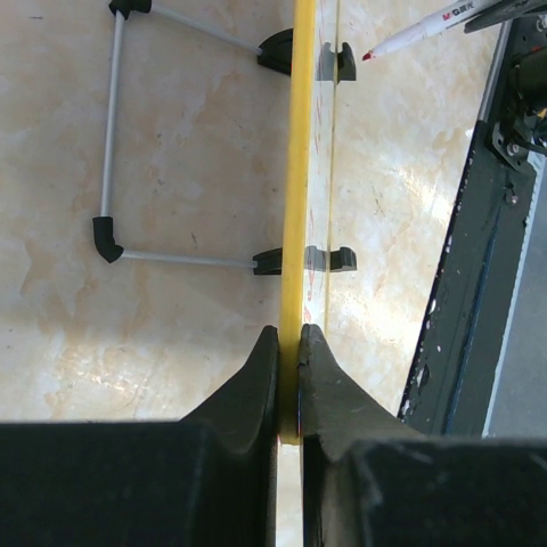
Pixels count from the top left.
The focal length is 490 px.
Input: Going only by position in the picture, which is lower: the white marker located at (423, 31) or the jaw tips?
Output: the jaw tips
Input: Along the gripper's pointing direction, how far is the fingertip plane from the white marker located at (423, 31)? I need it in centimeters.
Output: 17.3cm
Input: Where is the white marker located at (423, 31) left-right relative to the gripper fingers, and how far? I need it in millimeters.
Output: right 67mm
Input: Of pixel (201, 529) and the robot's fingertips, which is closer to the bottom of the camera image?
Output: pixel (201, 529)
